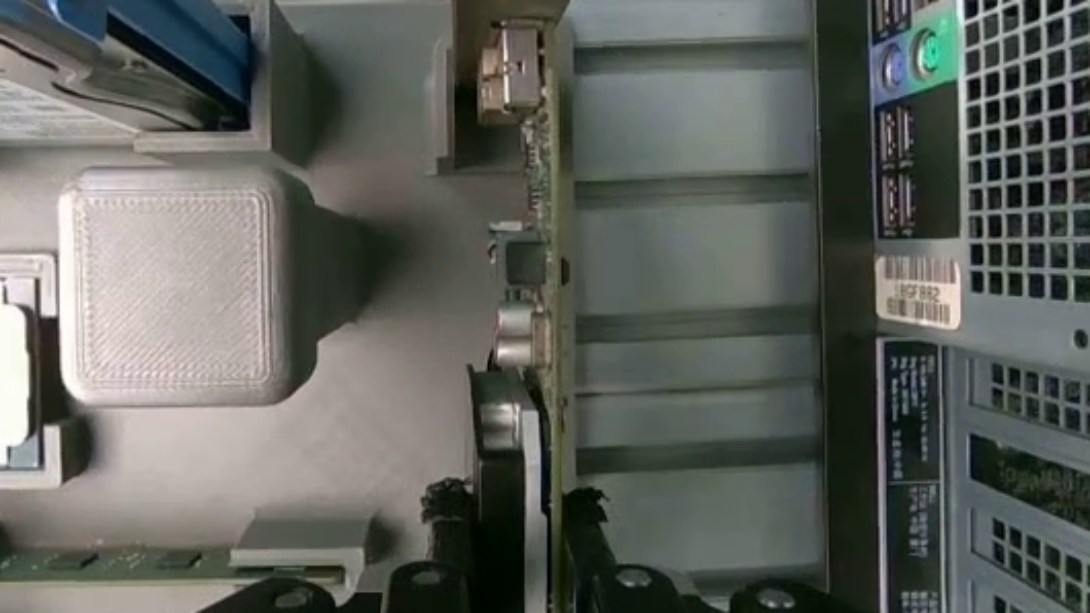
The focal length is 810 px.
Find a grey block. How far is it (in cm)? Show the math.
Pixel: (204, 278)
Edges: (208, 169), (208, 404)
Apparent size = 404 - 169 = 235 px
Physical size ≈ 2.8 cm
Distance from the camera = focal length * physical size / apparent size = 810 * 2.8 / 235 = 9.7 cm
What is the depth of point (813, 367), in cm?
23.9
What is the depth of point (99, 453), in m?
0.235
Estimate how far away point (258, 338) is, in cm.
9.4
